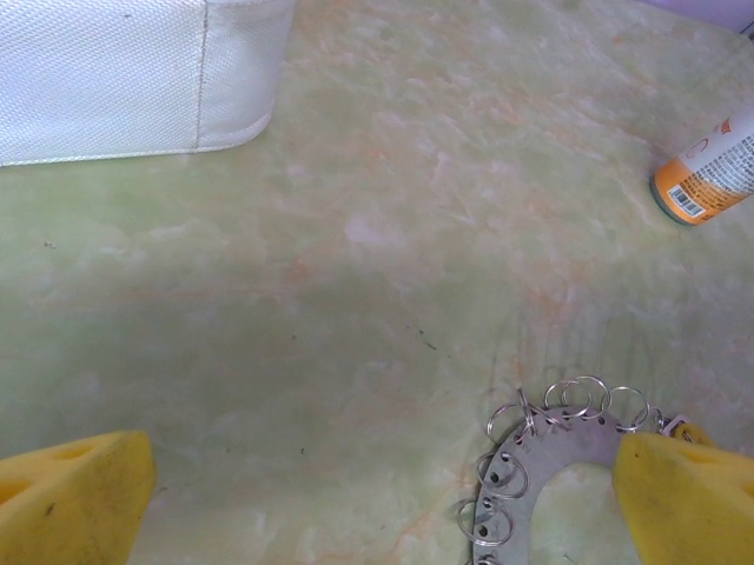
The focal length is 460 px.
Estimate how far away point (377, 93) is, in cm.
29.4
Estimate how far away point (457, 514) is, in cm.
19.6
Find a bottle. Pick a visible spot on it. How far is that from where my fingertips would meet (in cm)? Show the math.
Where the fingertips would meet: at (382, 426), depth ~ 9.5 cm
Bottle: at (708, 179), depth ~ 32.2 cm
Forward = object depth - fingertip depth = 32.2 - 9.5 = 22.7 cm
Right of the fingertips ~ 23.2 cm
Down from the fingertips ~ -10.2 cm
Straight-line distance = sqrt(forward**2 + right**2 + down**2) = sqrt(22.7**2 + 23.2**2 + (-10.2)**2) = 34.0 cm
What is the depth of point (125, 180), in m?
0.206
